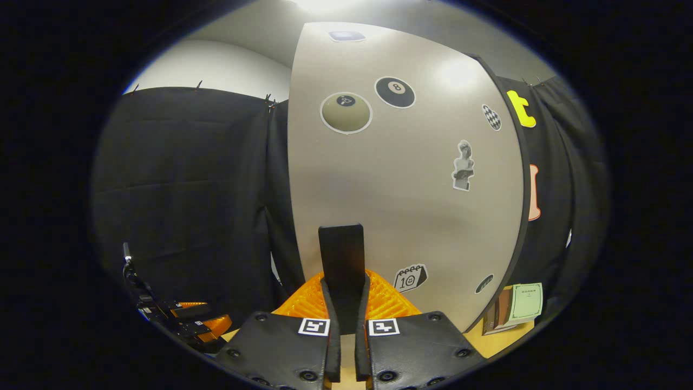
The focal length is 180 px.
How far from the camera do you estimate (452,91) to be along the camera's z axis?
13.7 centimetres

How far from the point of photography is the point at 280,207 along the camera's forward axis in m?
1.183

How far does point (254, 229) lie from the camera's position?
114.2 centimetres

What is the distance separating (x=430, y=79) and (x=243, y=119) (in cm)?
139.6

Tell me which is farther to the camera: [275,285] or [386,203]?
[275,285]

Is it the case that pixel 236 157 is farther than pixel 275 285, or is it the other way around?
pixel 275 285

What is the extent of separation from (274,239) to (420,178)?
1.305 m

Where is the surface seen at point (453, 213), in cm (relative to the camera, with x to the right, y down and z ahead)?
(10.6, 1.6, 15.0)

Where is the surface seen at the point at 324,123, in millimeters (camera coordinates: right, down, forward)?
(-21, -75, 138)

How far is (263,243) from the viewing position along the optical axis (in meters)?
1.192

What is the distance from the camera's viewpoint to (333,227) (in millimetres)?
117

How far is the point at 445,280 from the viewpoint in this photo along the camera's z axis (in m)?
0.154

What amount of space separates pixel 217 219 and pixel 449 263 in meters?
1.259

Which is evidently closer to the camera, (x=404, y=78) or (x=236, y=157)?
(x=404, y=78)

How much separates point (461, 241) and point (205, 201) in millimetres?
1276

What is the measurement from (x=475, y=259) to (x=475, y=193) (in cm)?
8.8

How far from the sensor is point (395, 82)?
13.8 centimetres

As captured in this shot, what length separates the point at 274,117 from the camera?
1159mm

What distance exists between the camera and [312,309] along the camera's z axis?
0.256 ft

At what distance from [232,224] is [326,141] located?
1.203 meters

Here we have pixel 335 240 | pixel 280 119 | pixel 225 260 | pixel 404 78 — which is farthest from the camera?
pixel 280 119

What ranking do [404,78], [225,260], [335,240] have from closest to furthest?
[335,240], [404,78], [225,260]

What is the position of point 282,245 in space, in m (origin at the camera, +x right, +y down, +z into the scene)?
(-0.501, 0.398, 1.224)
